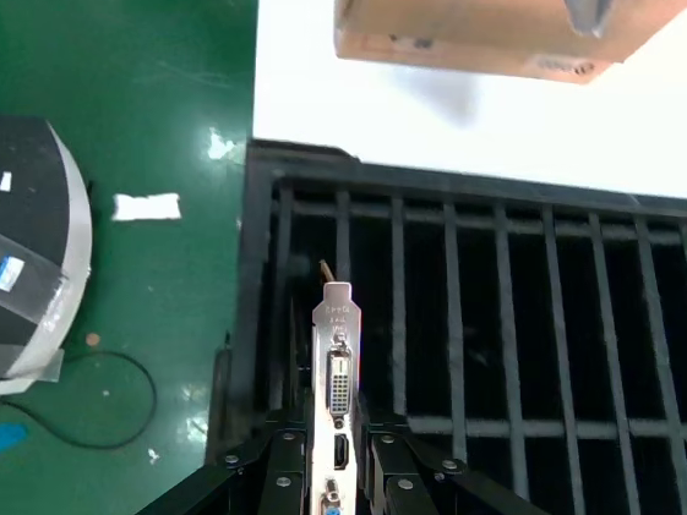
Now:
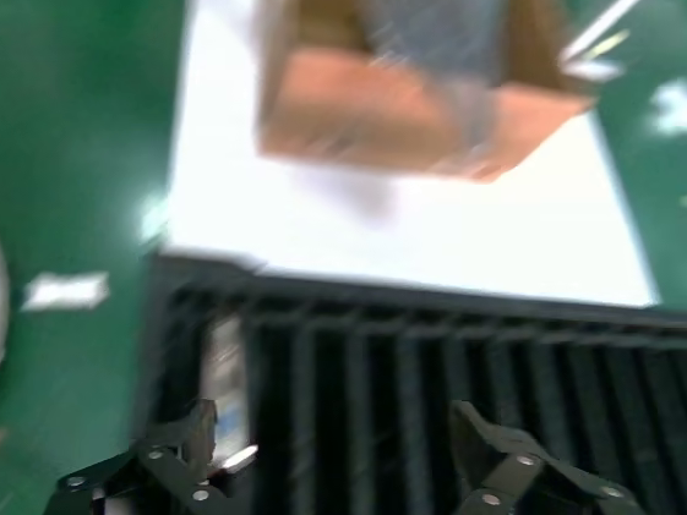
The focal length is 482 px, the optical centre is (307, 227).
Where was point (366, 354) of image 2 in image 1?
[463, 247]
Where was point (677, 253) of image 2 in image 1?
out of view
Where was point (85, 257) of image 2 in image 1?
[159, 178]
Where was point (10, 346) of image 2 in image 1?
[96, 262]
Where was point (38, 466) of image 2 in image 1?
[130, 367]
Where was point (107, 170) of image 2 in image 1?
[174, 93]
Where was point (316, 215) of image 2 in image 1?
[400, 119]
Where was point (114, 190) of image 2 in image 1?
[182, 112]
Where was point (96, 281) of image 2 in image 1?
[170, 202]
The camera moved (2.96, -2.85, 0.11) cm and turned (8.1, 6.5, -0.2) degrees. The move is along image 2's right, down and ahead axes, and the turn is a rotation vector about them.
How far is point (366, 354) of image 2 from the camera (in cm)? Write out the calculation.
Match in image 1: (463, 247)
Lens distortion: small
Without the rotation = (463, 247) rotated by (-8.1, -6.5, 0.2) degrees = (406, 315)
Disparity in x = 406 − 366 = 40 px
Pixels from centre = 406 − 307 = 99 px
Depth = (focal length × move right − pixels from centre × move ahead) ÷ disparity = (482 × 2.96 − 99 × 0.11) ÷ 40 = (1426.72 − 10.89) ÷ 40 = 1415.83 ÷ 40 = 35.4 cm
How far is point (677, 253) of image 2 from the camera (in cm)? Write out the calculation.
Match in image 1: out of view, so can't triangulate
Depth ≈ 170.3 cm
